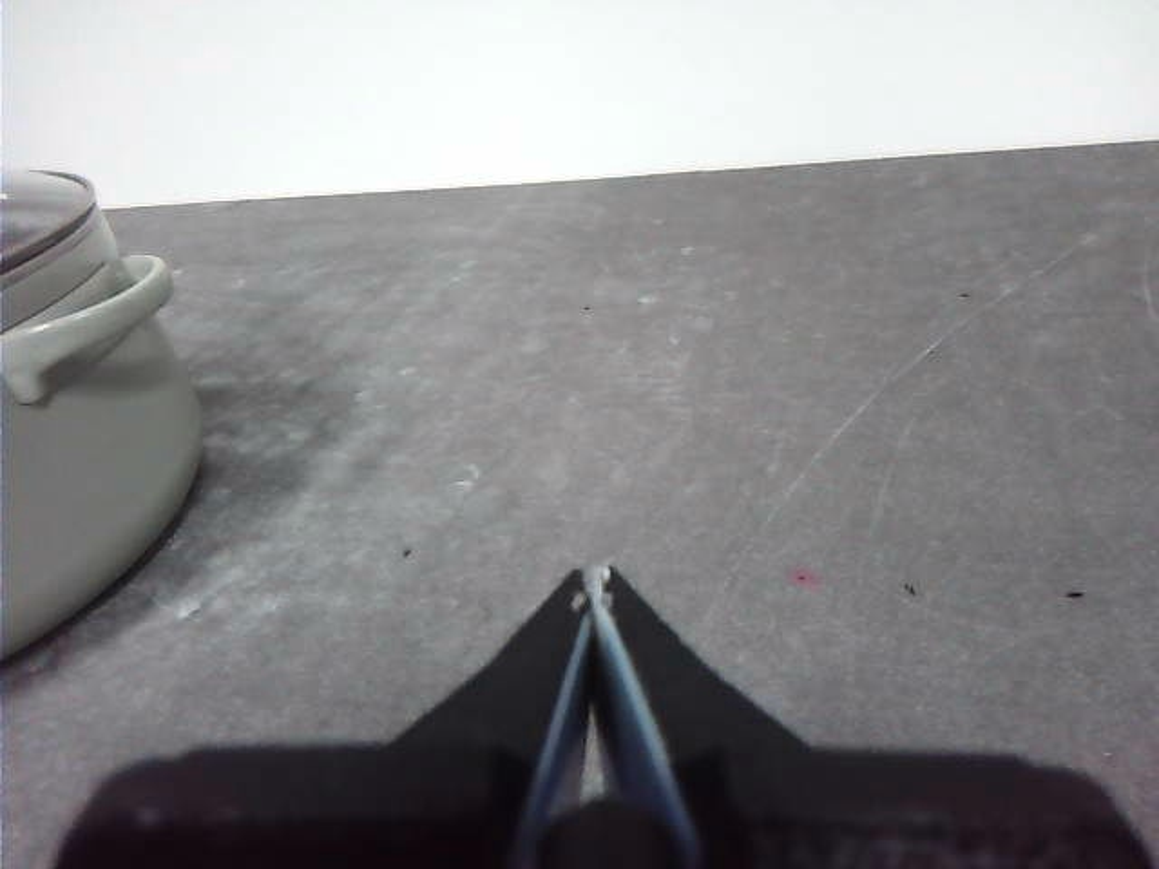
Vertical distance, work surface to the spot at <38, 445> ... 3.2 in
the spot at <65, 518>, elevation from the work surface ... 2.1 in
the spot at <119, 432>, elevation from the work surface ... 2.7 in
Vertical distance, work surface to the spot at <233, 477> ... 0.0 in
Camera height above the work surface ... 8.5 in
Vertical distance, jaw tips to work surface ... 4.8 in
